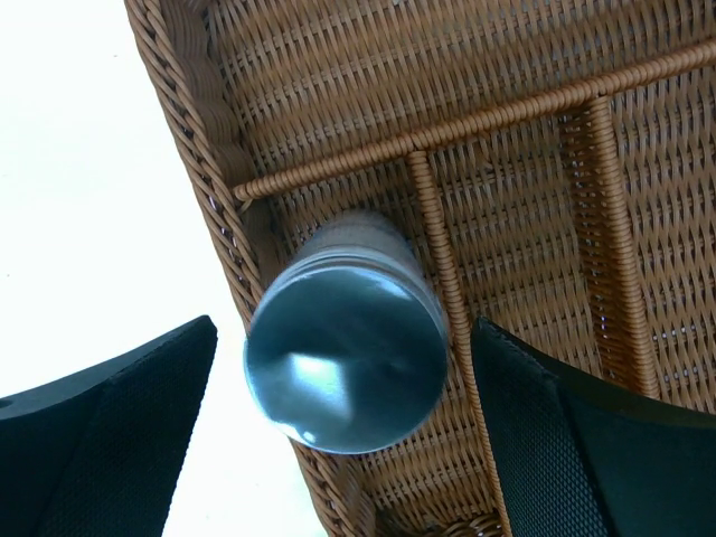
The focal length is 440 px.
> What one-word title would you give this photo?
Reaching
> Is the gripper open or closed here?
Open, fingers apart
> Tell which is farther away: the basket at (185, 123) or pixel (72, 271).
pixel (72, 271)
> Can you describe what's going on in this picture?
A shiny, round-ended object is seen up close, with a dark gripper finger on either side of it. Behind it is a brown woven basket divided into compartments, resting on a bright white surface.
